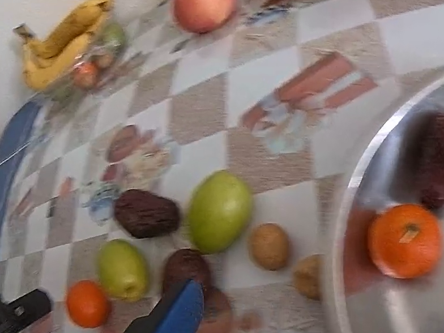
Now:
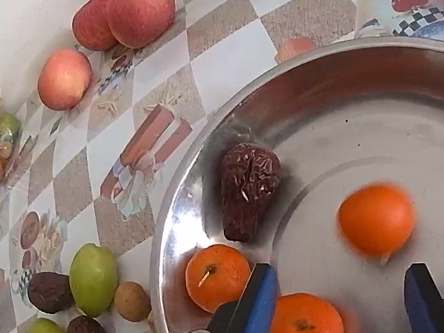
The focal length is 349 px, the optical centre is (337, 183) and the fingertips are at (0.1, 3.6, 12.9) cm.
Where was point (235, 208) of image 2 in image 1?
[441, 172]
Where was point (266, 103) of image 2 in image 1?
out of view
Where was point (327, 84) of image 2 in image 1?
out of view
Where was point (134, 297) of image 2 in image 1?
[279, 241]
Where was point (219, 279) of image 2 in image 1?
[419, 242]
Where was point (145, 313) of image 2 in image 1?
[286, 262]
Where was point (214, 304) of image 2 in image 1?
[407, 268]
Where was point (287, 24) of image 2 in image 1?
out of view
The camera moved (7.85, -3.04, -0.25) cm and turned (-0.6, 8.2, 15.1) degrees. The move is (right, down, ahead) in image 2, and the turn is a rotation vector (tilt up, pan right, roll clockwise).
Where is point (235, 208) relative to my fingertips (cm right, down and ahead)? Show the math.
In image 1: (441, 172)
Lens distortion: small
With the camera's turn undone = (441, 172) rotated by (0.6, -8.2, -15.1) degrees = (382, 149)
Parallax in x = 382 - 235 = 147 px
Pixels from centre = 382 - 337 = 45 px
Depth = (focal length × move right - pixels from centre × move ahead) / parallax = (349 × 7.85 - 45 × (-0.25)) / 147 = (2739.65 - (-11.25)) / 147 = 2750.9 / 147 = 18.7 cm
Right of the camera ≈ -5.7 cm
Down from the camera ≈ 1.4 cm
From the fingertips = (right, down, depth) - fingertips = (-5.7, 1.4, 18.7) - (0.1, 3.6, 12.9) = (-5.8, -2.2, 5.8) cm
Would the fingertips close on that exact spot? no
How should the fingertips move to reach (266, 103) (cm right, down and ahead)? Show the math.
In image 1: out of view, so can't triangulate
Depth by eye ≈ 19.3 cm
Right of the camera ≈ -4.1 cm
Down from the camera ≈ -4.6 cm
From the fingertips = (right, down, depth) - fingertips = (-4.1, -4.6, 19.3) - (0.1, 3.6, 12.9) = (-4.2, -8.2, 6.4) cm
Would the fingertips close on that exact spot? no
